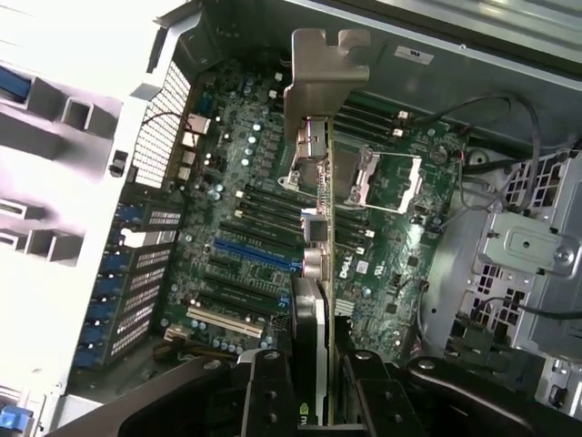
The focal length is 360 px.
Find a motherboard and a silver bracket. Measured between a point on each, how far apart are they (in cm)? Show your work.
Motherboard: at (247, 191), depth ~ 39.8 cm
Silver bracket: at (520, 243), depth ~ 32.8 cm
Gap in the image plane ~ 26.6 cm
Depth gap = 39.8 - 32.8 = 7.0 cm
Straight-line distance = sqrt(gap in the image plane**2 + depth gap**2) = sqrt(26.6**2 + 7.0**2) = 27.5 cm
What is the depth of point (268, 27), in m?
0.322
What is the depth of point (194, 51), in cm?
31.9
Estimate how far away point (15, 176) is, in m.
0.423
